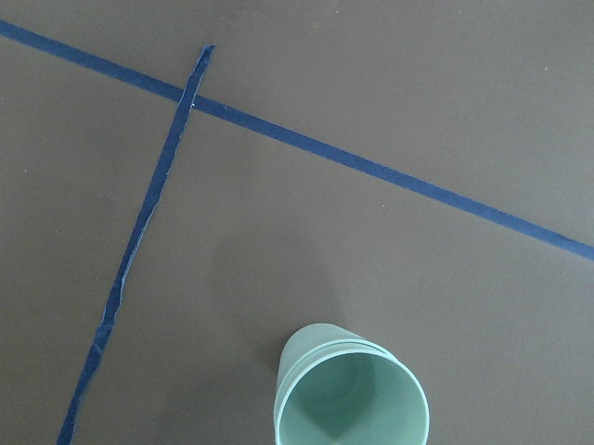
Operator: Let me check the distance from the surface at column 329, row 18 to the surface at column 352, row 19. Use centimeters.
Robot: 1.7 cm
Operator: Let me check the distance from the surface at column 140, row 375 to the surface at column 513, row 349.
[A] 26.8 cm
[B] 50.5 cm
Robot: A
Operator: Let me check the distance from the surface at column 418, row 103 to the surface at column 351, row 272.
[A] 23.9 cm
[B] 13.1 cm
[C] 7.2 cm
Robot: B
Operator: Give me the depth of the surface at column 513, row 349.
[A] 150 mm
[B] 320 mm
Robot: B
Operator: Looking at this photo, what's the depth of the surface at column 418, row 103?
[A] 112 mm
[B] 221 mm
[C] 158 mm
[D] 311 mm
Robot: D
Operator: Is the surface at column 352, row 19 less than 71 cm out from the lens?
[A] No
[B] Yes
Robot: B
